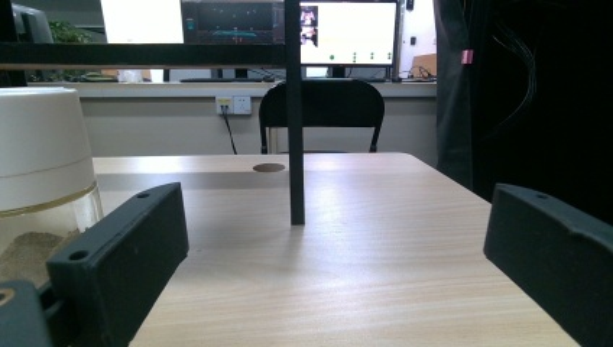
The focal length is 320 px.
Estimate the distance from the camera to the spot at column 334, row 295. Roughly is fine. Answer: 17 centimeters
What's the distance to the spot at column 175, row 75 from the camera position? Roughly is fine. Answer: 222 centimeters
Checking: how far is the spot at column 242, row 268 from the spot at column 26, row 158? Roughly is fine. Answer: 12 centimeters
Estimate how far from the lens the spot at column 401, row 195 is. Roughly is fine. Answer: 33 centimeters
